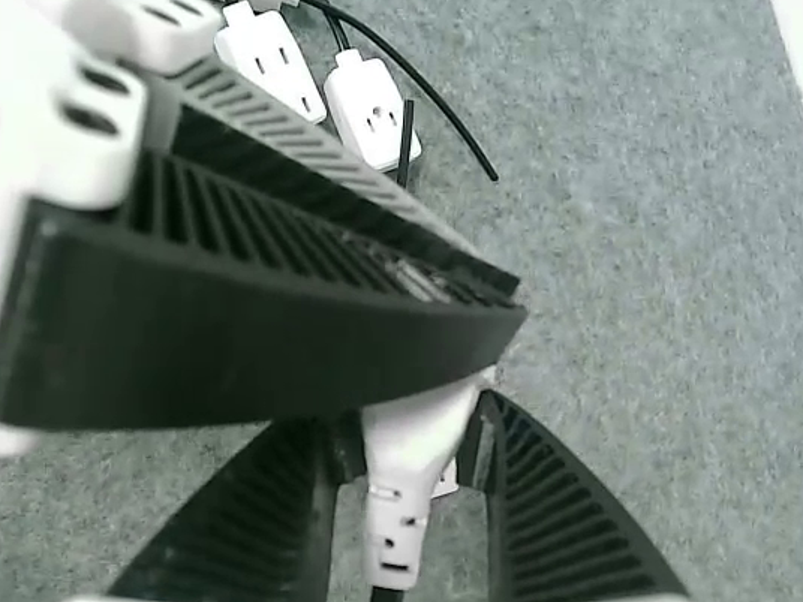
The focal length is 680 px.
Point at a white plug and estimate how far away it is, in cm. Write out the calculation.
Position in the image: (366, 104)
Edge pixels: (334, 121), (402, 98)
Apparent size = √((402 − 334)² + (121 − 98)²) = 72 px
True size ≈ 3.4 cm
Distance = focal length × true size / apparent size = 680 × 3.4 / 72 = 32.1 cm
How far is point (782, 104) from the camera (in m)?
0.481
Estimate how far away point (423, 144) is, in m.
0.358
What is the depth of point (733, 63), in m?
0.467
